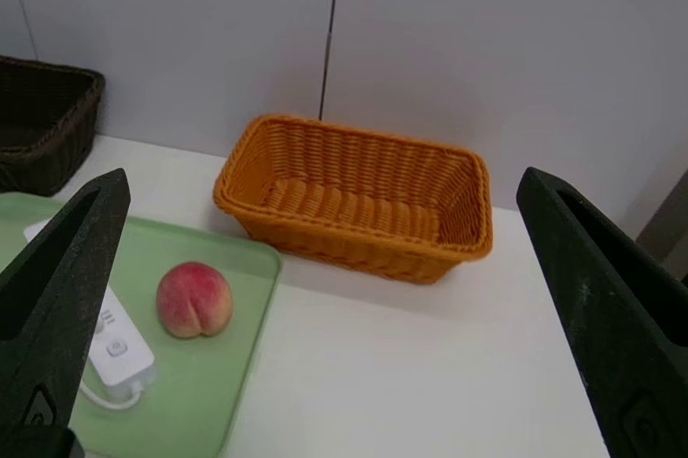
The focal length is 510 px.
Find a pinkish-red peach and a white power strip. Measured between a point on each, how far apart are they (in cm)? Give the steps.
Pinkish-red peach: pixel (195, 292), depth ≈ 45.7 cm
White power strip: pixel (121, 355), depth ≈ 44.8 cm
Gap in the image plane ≈ 8.3 cm
Depth gap = 45.7 - 44.8 = 0.9 cm
Straight-line distance = √(gap in the image plane² + depth gap²) = √(8.3² + 0.9²) = 8.3 cm
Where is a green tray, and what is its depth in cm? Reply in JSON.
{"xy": [167, 436], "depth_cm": 42.7}
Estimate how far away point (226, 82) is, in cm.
65.5
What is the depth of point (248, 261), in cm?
57.5
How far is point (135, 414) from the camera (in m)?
0.440
